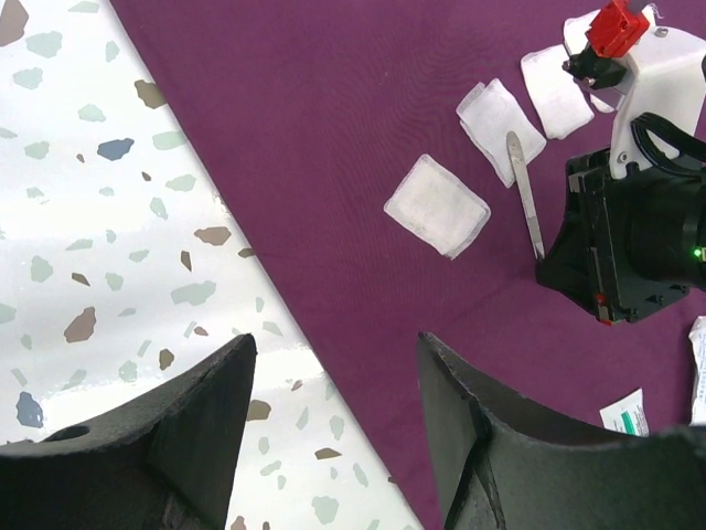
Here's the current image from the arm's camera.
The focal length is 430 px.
In gripper-forward terms, how far away is the cloth at pixel <432, 203> from the tips?
(A) 30.2 cm
(B) 58.3 cm
(C) 15.6 cm
Answer: C
Tool tip moves 8.6 cm along its heading. Still short of the thin metal instrument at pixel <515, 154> afterwards?
(A) Yes
(B) No
Answer: A
What's the horizontal offset of the thin metal instrument from the tool tip in this view?
(A) right by 12.8 cm
(B) left by 12.8 cm
Answer: A
Measure the sideways offset of the cloth at pixel <432, 203> from the jaws.
(A) right by 6.1 cm
(B) left by 6.1 cm
Answer: A
